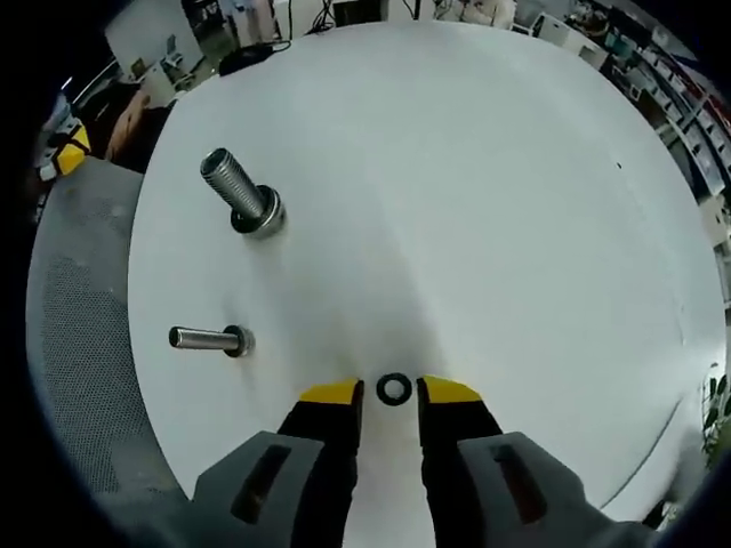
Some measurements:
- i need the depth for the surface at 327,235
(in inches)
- Roughly 5.8 in
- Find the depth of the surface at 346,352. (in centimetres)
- Roughly 12.9 cm
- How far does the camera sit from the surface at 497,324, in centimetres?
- Roughly 13.0 cm
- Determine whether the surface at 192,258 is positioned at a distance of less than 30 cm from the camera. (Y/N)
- Y
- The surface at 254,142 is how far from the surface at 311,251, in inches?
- Roughly 5.4 in
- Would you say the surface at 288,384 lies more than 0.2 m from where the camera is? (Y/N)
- N
